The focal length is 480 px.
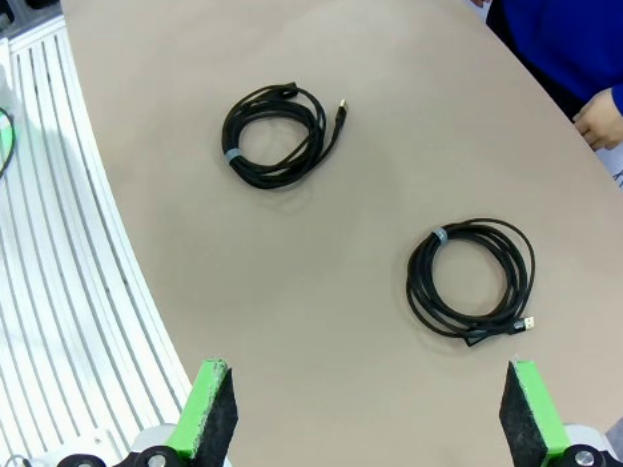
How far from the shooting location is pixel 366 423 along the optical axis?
44.6cm

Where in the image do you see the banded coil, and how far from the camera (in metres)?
(309, 127), 0.571 metres

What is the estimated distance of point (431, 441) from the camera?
439 mm

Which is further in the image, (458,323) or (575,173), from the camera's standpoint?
(575,173)

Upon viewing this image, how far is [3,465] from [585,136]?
104.3 cm

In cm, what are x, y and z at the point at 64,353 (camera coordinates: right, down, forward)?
(-35.0, 16.3, 60.1)

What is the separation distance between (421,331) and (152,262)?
0.976ft

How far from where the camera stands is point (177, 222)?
20.68 inches

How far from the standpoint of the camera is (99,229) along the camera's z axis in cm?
67.9

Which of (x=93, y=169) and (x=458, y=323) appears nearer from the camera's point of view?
(x=458, y=323)

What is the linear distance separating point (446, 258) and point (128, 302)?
0.43 m

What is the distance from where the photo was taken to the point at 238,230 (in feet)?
1.72

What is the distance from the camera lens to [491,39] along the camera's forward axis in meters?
0.67

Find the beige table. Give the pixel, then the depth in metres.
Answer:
(189,35), 0.645 metres

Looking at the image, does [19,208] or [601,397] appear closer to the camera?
[601,397]

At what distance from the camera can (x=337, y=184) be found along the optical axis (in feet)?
1.81

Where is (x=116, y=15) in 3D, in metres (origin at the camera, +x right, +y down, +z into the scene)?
(-0.311, -0.344, 0.664)

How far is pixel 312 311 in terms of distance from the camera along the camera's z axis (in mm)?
491

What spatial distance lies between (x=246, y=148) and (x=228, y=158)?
3.9 cm
